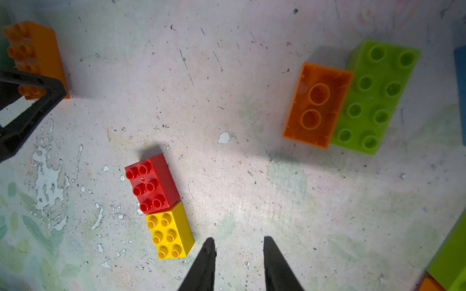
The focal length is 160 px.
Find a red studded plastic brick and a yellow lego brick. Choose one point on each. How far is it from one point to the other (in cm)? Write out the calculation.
Red studded plastic brick: at (149, 176), depth ~ 15.5 cm
Yellow lego brick: at (167, 223), depth ~ 15.6 cm
Difference in the image plane ~ 4.5 cm
Depth difference = 15.6 - 15.5 = 0.1 cm
Distance = sqrt(difference in the image plane**2 + depth difference**2) = sqrt(4.5**2 + 0.1**2) = 4.5 cm
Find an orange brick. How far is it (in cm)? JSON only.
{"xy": [322, 86], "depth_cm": 10.5}
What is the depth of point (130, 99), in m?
0.168
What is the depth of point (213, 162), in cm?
15.9
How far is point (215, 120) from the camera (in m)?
0.151
